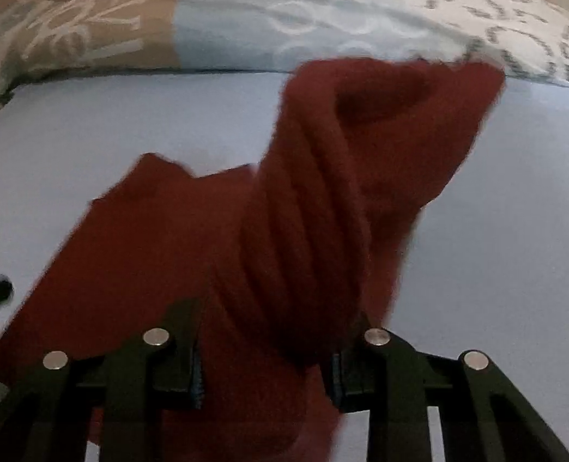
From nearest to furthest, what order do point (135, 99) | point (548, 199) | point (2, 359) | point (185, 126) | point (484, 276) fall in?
point (2, 359) → point (484, 276) → point (548, 199) → point (185, 126) → point (135, 99)

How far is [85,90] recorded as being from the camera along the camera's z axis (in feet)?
1.87

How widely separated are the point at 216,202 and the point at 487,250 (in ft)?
0.82

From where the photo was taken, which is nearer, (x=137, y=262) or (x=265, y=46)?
(x=137, y=262)

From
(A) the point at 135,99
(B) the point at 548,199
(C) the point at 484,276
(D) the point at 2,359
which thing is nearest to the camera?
(D) the point at 2,359

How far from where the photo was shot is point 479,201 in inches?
12.30

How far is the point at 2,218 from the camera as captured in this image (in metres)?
0.32

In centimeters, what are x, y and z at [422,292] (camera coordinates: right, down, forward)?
(11.0, 5.1, 25.1)

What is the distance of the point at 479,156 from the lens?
0.36 meters

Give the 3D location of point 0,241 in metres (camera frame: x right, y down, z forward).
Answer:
(-0.334, 0.025, 0.294)

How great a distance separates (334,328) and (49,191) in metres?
0.42

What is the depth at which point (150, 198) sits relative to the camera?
0.958 feet

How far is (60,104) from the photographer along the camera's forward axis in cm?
54.0

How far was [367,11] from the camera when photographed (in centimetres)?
47.9

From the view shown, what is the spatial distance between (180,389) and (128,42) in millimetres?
690

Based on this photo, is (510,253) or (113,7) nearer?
(510,253)

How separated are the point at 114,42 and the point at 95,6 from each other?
157mm

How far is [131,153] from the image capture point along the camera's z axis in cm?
40.2

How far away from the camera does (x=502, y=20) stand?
49.1cm

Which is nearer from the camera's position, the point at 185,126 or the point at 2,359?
the point at 2,359

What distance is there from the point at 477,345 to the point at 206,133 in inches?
15.38

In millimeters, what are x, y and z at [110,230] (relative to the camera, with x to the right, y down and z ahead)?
(-148, 2, 260)

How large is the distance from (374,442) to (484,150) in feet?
1.39
